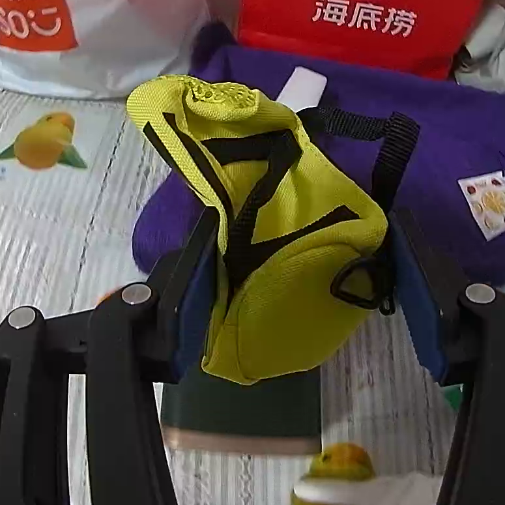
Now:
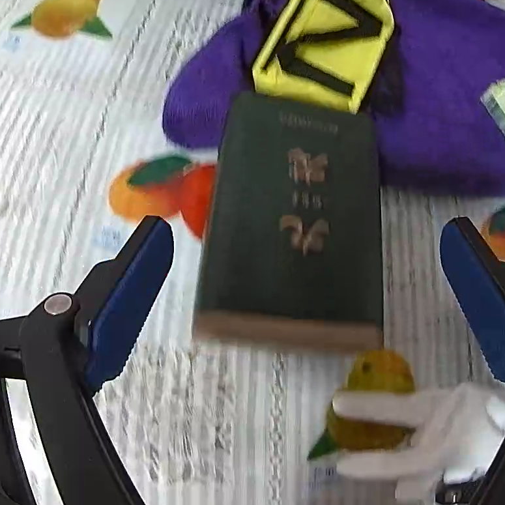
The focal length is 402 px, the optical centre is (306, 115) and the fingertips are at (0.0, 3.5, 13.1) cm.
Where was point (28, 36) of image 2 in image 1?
[13, 166]
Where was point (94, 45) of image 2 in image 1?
[72, 174]
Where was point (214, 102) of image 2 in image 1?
[172, 235]
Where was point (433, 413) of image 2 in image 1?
[385, 495]
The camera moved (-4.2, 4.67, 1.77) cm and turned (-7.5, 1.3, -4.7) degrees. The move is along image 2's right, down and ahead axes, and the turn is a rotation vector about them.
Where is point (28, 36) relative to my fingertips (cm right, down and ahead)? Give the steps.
In image 1: (13, 166)
Lens distortion: too large to triangulate
Estimated depth ≈ 24.7 cm
Right of the camera ≈ -21.2 cm
Down from the camera ≈ -6.0 cm
Offset = (right, down, depth) − fingertips = (-21.2, -6.0, 24.7) − (0.0, 3.5, 13.1) = (-21.2, -9.5, 11.6) cm
If I closed now, would that point be between the fingertips? no
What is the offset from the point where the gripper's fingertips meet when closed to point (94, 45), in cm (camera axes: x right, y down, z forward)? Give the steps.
In image 1: (72, 174)
Lens distortion: too large to triangulate
Estimated depth ≈ 26.1 cm
Right of the camera ≈ -15.5 cm
Down from the camera ≈ -5.1 cm
Offset = (right, down, depth) − fingertips = (-15.5, -5.1, 26.1) − (0.0, 3.5, 13.1) = (-15.5, -8.6, 13.0) cm
If I closed now, would that point be between the fingertips? no
